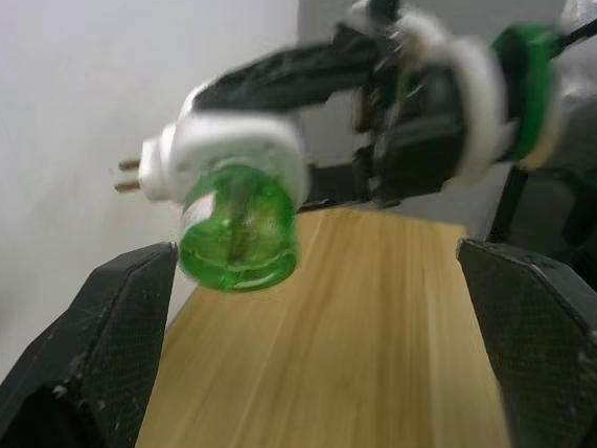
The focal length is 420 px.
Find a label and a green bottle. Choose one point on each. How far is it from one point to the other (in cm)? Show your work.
Label: pixel (199, 211), depth ≈ 12.1 cm
Green bottle: pixel (238, 230), depth ≈ 11.9 cm
Gap across the image ≈ 1.3 cm
Depth gap = 12.1 - 11.9 = 0.2 cm
Distance = √(gap across the image² + depth gap²) = √(1.3² + 0.2²) = 1.3 cm
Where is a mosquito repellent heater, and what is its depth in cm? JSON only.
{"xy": [231, 156], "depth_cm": 13.2}
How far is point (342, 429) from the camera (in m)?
0.307
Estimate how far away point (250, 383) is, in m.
0.338
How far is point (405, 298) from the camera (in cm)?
44.2
